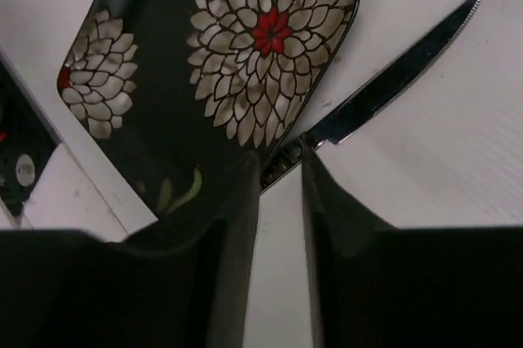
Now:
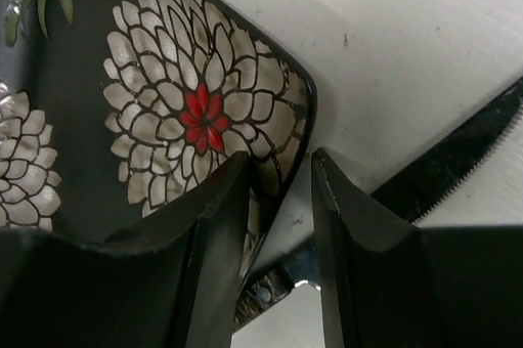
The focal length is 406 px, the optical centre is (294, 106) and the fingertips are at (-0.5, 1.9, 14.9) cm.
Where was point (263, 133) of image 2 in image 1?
[316, 33]
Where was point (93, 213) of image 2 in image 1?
[160, 112]
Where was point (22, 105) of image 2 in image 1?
[116, 29]
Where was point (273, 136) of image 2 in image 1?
[325, 32]
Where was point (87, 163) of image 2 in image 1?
[162, 75]
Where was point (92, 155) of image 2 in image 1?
[168, 68]
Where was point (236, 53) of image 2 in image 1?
out of view
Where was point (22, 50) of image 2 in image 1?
out of view
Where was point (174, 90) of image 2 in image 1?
[251, 14]
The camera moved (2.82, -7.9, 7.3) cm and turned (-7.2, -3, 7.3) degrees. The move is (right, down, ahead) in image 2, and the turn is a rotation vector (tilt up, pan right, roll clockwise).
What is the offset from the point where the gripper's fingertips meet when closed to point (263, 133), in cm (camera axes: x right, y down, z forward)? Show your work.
In image 1: (316, 33)
Lens distortion: small
Corrected for the turn = (316, 33) rotated by (7.2, 3, -7.3) degrees = (325, -25)
Disparity in y = -25 - 133 = -158 px
Pixels from centre = -25 - 106 = -131 px
Depth = (focal length · move down - pixels from centre · move ahead) / disparity = (406 · (-7.9) - (-131) · 7.3) / (-158) = (-3207.4 - (-956.3)) / (-158) = -2251.1 / (-158) = 14.2 cm
Right of the camera = (x - centre x) · depth / focal length = (263 - 294) · 14.2 / 406 = -1.1 cm
Down from the camera = (y - centre y) · depth / focal length = (133 - 106) · 14.2 / 406 = 0.9 cm
Offset = (right, down, depth) - fingertips = (-1.1, 0.9, 14.2) - (-0.5, 1.9, 14.9) = (-0.6, -1.0, -0.7) cm
Would closing now pinch that exact spot? maybe
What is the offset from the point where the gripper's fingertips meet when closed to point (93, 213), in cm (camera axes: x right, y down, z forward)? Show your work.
In image 1: (160, 112)
Lens distortion: small
Corrected for the turn = (160, 112) rotated by (7.2, 3, -7.3) degrees = (181, 77)
Disparity in y = 77 - 213 = -136 px
Pixels from centre = 77 - 106 = -29 px
Depth = (focal length · move down - pixels from centre · move ahead) / disparity = (406 · (-7.9) - (-29) · 7.3) / (-136) = (-3207.4 - (-211.7)) / (-136) = -2995.7 / (-136) = 22.0 cm
Right of the camera ≈ -11.0 cm
Down from the camera ≈ 5.9 cm
Offset = (right, down, depth) - fingertips = (-11.0, 5.9, 22.0) - (-0.5, 1.9, 14.9) = (-10.5, 4.0, 7.1) cm
Would closing now pinch that exact spot? no
